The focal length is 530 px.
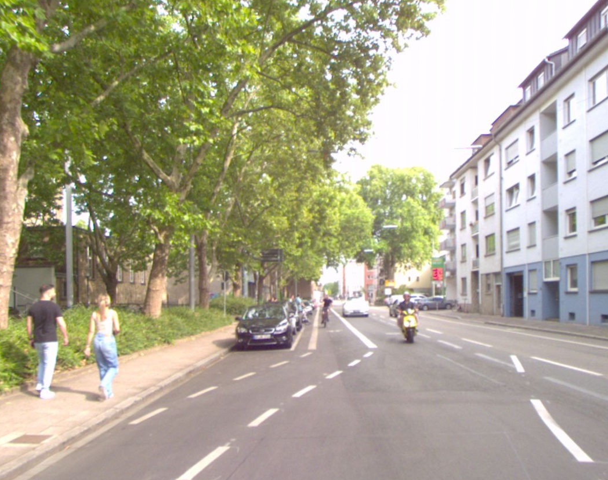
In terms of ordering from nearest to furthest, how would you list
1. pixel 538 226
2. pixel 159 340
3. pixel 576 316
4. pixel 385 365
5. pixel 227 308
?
pixel 385 365, pixel 159 340, pixel 576 316, pixel 538 226, pixel 227 308

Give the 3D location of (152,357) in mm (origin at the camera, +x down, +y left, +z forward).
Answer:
(3308, 4144, 14522)

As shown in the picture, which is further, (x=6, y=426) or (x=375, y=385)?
(x=375, y=385)

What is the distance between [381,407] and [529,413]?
2093mm

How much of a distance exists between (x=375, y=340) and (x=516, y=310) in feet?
62.7

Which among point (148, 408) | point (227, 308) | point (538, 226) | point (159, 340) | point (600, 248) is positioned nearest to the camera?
point (148, 408)

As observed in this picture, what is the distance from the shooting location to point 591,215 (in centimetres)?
2398

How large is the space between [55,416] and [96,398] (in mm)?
588

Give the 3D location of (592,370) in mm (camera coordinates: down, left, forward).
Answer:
(2813, -6224, 10884)

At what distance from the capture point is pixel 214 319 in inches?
961

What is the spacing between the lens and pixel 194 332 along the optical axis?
20.7m

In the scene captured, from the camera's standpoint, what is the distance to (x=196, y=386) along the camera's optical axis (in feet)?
34.5

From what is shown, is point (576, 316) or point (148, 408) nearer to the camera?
point (148, 408)

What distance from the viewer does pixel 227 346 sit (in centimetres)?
1800

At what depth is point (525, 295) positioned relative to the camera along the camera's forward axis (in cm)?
3142

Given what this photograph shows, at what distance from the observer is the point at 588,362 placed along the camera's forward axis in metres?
12.3

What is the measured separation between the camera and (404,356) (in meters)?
14.1

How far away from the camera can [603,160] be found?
78.4 feet

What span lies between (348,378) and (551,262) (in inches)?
846

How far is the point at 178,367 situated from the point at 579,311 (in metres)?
20.2

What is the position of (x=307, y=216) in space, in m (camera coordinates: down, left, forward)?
(-1.67, -0.42, 42.86)

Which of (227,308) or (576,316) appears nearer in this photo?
(576,316)

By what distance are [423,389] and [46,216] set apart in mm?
35190
